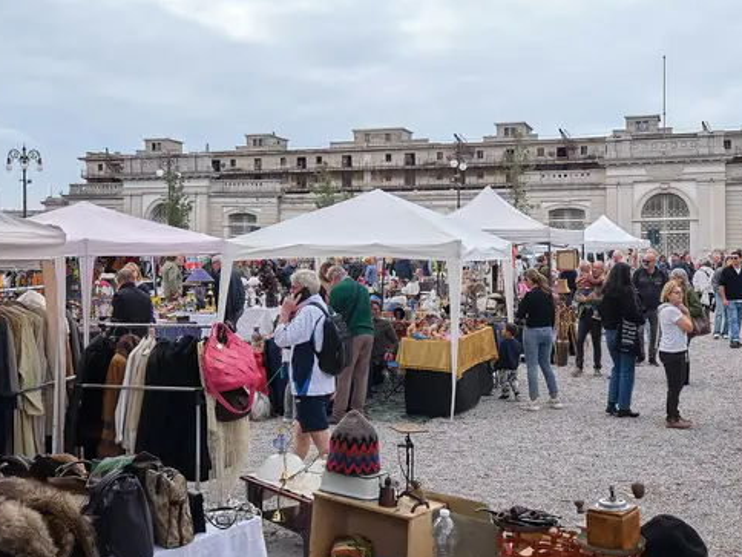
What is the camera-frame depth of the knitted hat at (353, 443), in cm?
310.0
